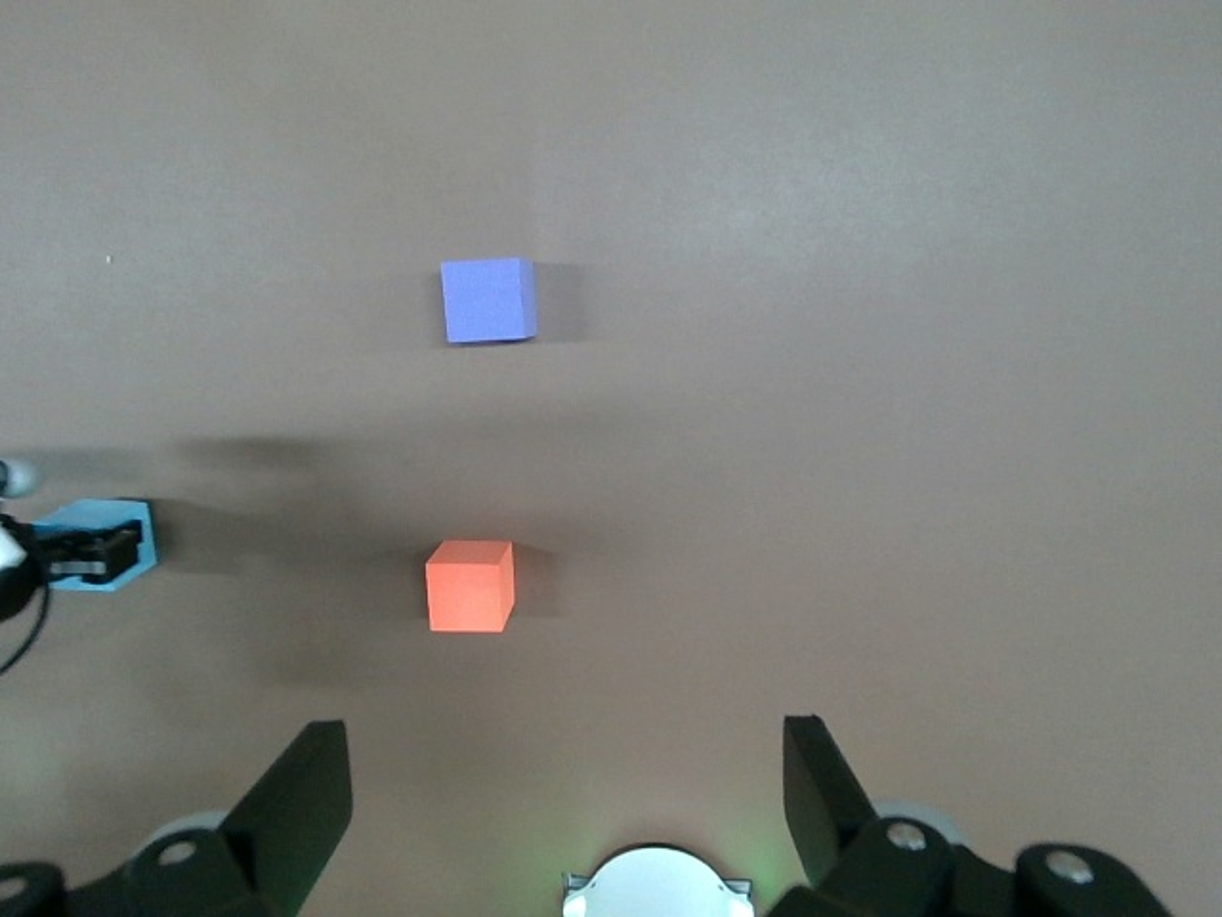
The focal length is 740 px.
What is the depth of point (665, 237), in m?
0.592
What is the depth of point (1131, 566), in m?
0.626
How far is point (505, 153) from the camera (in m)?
0.585
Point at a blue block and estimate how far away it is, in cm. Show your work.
Location: (489, 295)
Edges: (445, 303), (532, 298)
Apparent span = √((532 − 445)² + (303 − 298)²) = 87 px
True span ≈ 6.7 cm
Depth = focal length × true span ÷ apparent span = 740 × 6.7 ÷ 87 = 57.0 cm
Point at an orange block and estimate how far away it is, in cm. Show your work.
Location: (468, 574)
Edges: (470, 541), (470, 631)
Apparent span = 631 − 541 = 90 px
True span ≈ 7.7 cm
Depth = focal length × true span ÷ apparent span = 740 × 7.7 ÷ 90 = 63.3 cm
